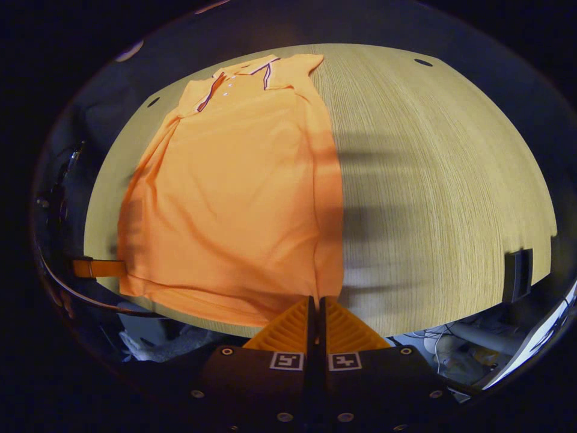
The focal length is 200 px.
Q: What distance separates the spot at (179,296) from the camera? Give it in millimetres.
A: around 175 mm
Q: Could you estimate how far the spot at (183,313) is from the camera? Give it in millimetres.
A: around 175 mm
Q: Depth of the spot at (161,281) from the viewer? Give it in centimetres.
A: around 18.4 cm
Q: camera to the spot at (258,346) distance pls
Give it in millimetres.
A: around 80 mm
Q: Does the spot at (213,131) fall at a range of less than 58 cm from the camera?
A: yes
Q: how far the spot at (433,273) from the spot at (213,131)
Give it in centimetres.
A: around 33.2 cm
